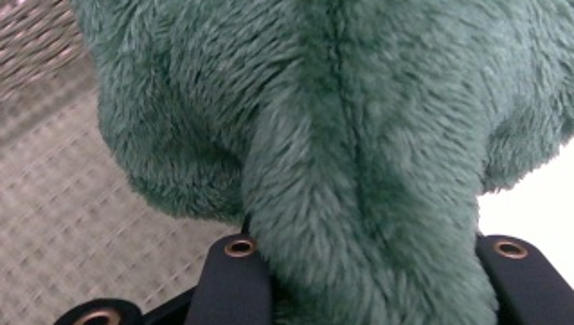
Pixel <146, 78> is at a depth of 88 mm.
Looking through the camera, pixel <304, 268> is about 70 mm away.
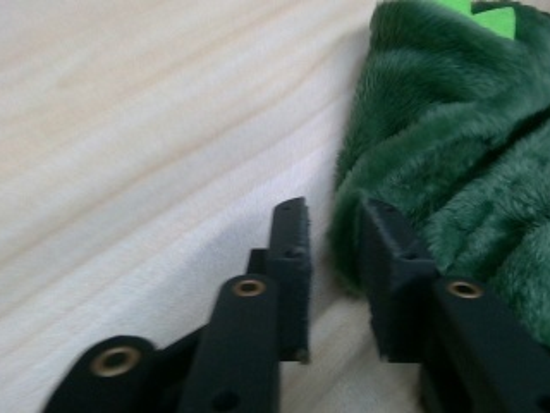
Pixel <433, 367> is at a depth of 66 mm.
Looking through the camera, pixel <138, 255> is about 124 mm away.
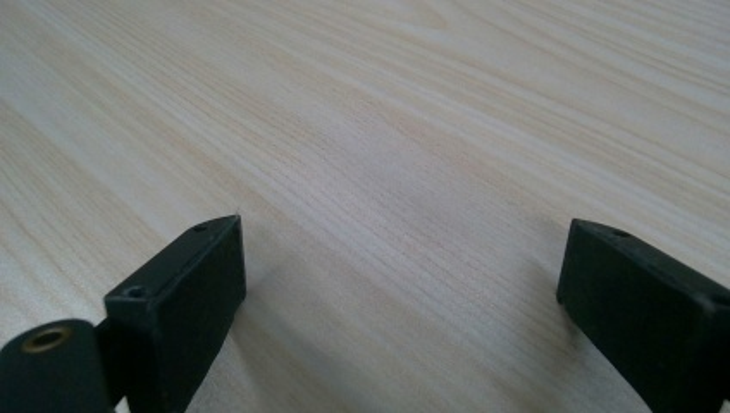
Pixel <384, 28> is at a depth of 154 mm.
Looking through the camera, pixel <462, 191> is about 117 mm away.
